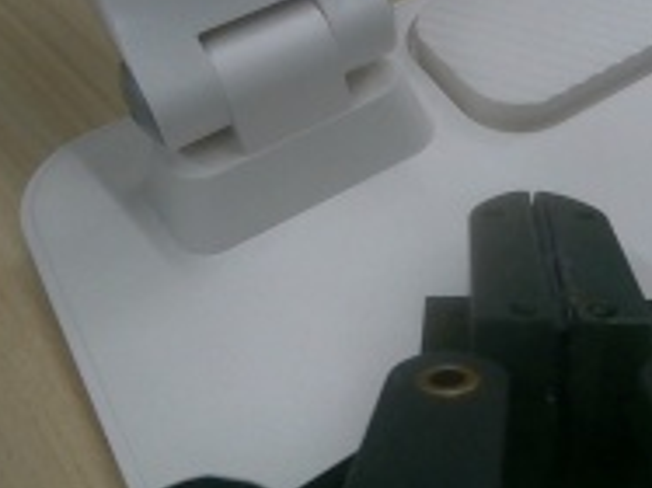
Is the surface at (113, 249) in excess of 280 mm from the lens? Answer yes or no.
no

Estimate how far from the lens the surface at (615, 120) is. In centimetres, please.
12.8 cm

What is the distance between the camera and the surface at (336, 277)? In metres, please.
0.118 m

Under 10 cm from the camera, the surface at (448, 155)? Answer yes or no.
no

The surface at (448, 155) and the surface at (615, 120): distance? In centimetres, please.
3.1 cm

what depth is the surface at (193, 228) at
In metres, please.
0.119 m

